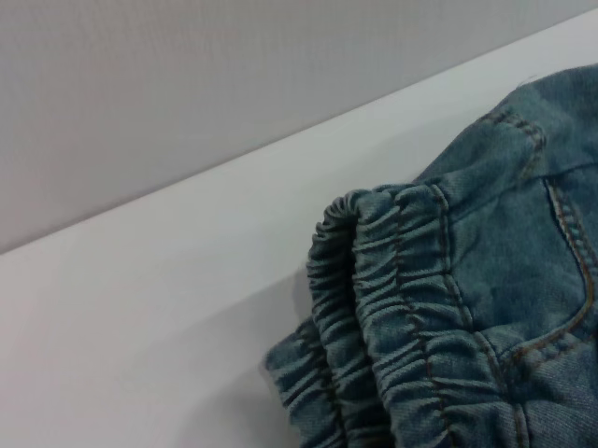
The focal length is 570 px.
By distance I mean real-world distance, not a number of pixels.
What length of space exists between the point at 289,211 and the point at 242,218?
0.03 meters

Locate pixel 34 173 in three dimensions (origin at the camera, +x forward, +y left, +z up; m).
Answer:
(0.289, 0.130, 0.027)

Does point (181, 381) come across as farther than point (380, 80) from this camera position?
No

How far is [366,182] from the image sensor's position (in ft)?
1.10

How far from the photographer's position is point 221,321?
28.8 centimetres

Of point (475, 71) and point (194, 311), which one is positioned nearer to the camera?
point (194, 311)

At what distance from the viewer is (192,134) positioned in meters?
0.32

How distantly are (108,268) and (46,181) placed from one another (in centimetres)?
5.6

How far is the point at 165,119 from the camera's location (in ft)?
0.99

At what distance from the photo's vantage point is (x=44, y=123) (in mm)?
272

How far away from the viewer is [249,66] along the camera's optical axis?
0.30 meters

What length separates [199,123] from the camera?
0.31 m

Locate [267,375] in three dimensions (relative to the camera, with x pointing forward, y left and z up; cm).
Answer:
(26.9, 1.2, -7.0)

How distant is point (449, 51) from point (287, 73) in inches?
4.76

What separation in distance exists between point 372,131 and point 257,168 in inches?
3.06

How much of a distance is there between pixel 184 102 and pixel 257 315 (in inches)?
4.62

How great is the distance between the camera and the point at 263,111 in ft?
1.08

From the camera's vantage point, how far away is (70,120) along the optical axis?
277mm

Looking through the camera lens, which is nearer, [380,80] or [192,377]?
[192,377]

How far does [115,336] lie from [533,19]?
337 millimetres

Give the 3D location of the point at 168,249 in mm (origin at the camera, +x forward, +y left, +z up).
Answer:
(317, 70, -12)
